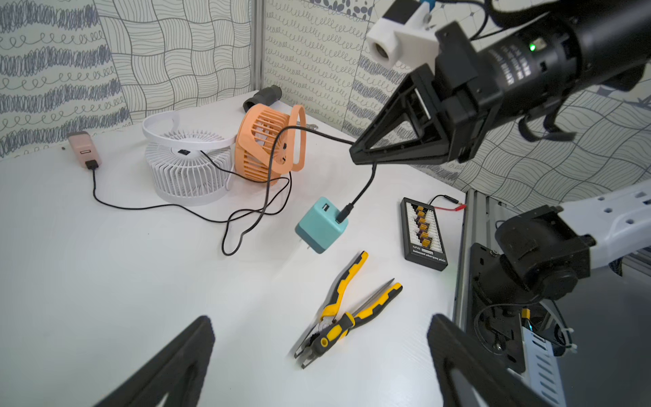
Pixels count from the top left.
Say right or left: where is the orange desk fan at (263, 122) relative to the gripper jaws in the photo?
left
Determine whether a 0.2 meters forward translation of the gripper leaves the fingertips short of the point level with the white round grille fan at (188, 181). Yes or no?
yes
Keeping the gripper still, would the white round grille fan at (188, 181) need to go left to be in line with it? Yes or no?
no
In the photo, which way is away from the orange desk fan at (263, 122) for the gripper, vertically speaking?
down
